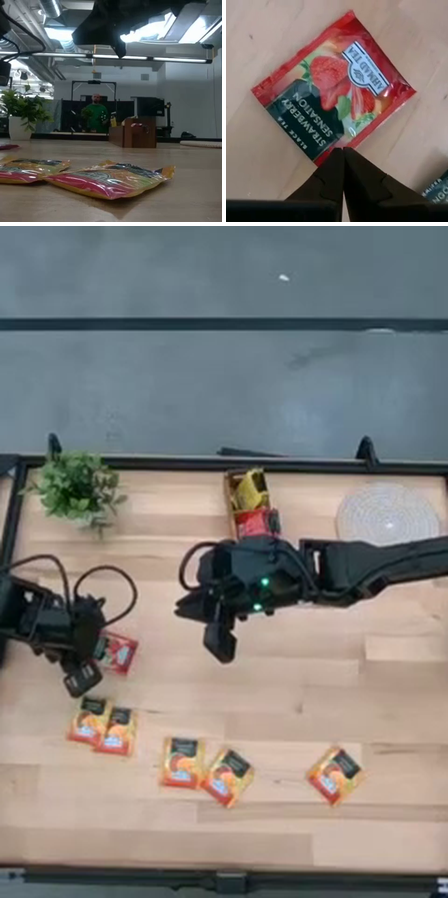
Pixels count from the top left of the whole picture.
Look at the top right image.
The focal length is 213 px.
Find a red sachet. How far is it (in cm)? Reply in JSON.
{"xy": [333, 93], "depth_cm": 11.7}
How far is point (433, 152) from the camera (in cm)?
13.8
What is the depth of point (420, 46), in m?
0.131
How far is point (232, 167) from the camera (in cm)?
11.5
